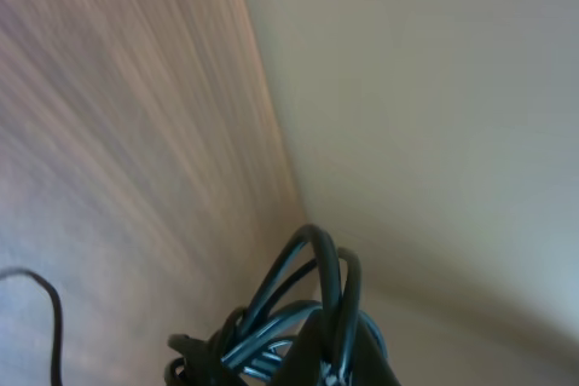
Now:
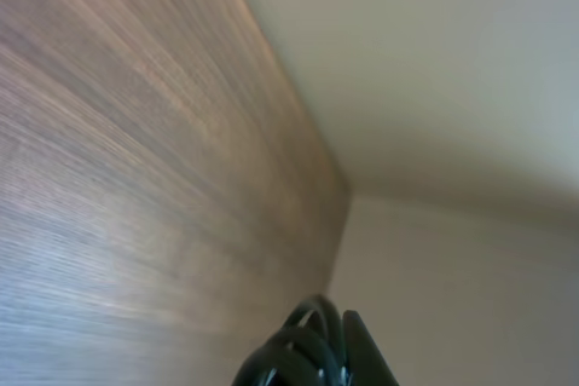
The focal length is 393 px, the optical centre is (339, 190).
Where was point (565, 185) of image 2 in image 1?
[525, 305]
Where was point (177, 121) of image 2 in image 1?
[183, 184]
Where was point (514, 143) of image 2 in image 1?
[484, 258]
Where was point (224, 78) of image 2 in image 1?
[234, 151]
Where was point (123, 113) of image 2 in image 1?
[140, 171]
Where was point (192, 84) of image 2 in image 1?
[206, 153]
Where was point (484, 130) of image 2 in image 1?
[458, 240]
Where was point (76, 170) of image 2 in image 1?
[83, 217]
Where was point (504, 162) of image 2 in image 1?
[472, 273]
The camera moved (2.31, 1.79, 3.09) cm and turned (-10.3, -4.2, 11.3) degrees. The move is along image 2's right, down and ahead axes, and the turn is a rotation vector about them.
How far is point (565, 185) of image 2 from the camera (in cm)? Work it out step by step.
In image 1: (525, 305)
Lens distortion: small
With the camera's turn undone = (525, 305) rotated by (10.3, 4.2, -11.3) degrees = (568, 193)
Shift in y = 193 - 185 = 8 px, too small to triangulate
Depth: about 75.1 cm
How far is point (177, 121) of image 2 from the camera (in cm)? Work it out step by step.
In image 1: (183, 184)
Lens distortion: small
With the camera's turn undone = (183, 184) rotated by (10.3, 4.2, -11.3) degrees = (209, 142)
Shift in x = 209 - 177 = 32 px
Pixels from centre = 209 - 339 = -130 px
Depth = (focal length * move right - pixels from centre * move ahead) / shift = (393 * 2.31 - (-130) * 3.09) / 32 = (907.83 - (-401.7)) / 32 = 1309.53 / 32 = 40.9 cm
